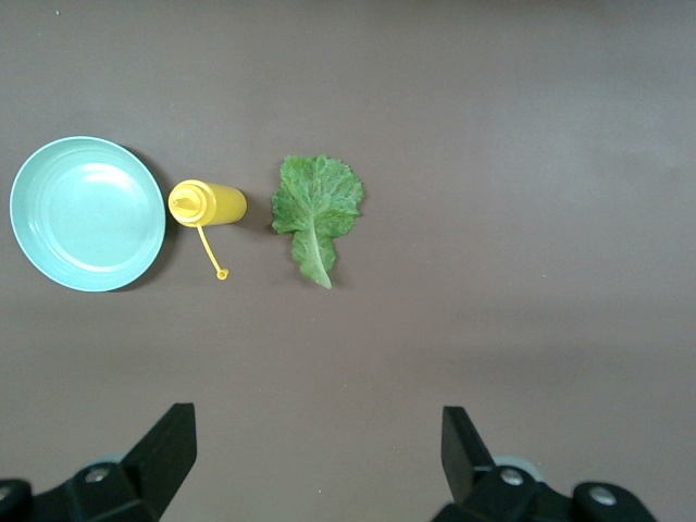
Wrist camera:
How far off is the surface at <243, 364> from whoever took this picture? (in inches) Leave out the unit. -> 23.3
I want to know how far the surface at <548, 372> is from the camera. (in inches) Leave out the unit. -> 23.3
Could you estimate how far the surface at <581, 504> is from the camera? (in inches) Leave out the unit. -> 3.7
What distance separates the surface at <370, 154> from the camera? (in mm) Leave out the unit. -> 551
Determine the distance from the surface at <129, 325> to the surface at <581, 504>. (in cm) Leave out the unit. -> 60.8
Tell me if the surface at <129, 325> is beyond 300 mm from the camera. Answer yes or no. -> Yes.
